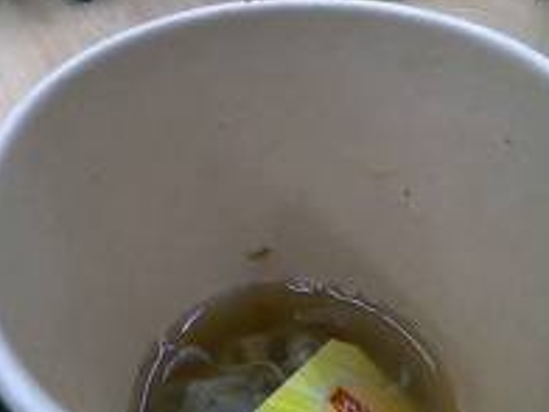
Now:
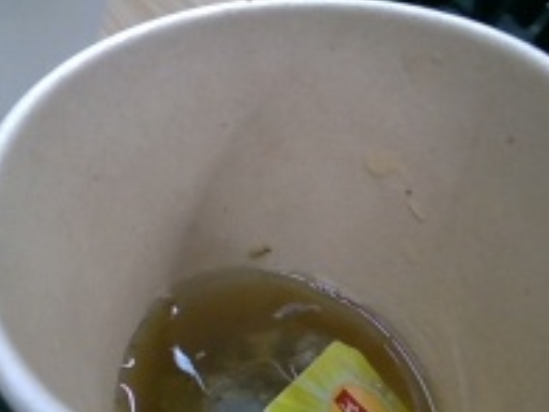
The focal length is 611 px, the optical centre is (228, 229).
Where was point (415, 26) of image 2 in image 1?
moved
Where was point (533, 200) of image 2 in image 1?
moved
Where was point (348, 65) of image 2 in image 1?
moved
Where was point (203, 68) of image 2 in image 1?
moved
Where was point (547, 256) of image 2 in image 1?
moved
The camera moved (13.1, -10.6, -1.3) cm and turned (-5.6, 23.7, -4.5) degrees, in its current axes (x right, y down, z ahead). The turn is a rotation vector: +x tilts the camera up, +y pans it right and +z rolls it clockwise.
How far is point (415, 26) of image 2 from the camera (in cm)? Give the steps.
In image 1: it moved, so can't triangulate
Estimated depth: about 9.0 cm
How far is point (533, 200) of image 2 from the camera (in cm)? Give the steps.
In image 1: it moved, so can't triangulate
Estimated depth: about 8.4 cm
